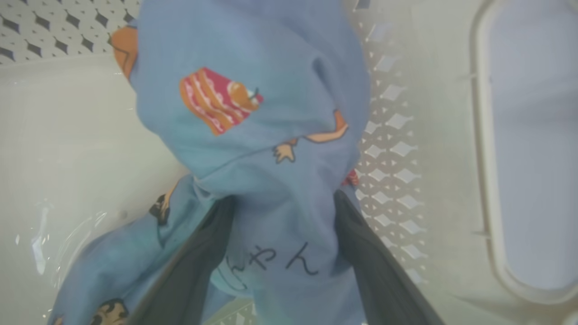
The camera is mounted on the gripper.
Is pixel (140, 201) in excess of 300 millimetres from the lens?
No.
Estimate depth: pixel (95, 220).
The camera is 17.1 centimetres from pixel (95, 220).
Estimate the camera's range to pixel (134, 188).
That's 18.2 centimetres.
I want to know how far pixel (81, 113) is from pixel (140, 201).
About 8.3 centimetres, straight-line.
